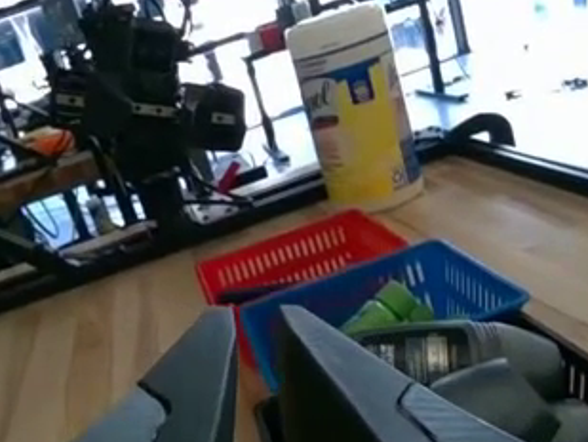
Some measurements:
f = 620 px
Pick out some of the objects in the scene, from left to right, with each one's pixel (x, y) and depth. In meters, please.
- red plastic basket: [326, 246], 0.551 m
- yellow wipes canister: [349, 77], 0.634 m
- green bottle: [392, 303], 0.389 m
- blue plastic basket: [440, 275], 0.432 m

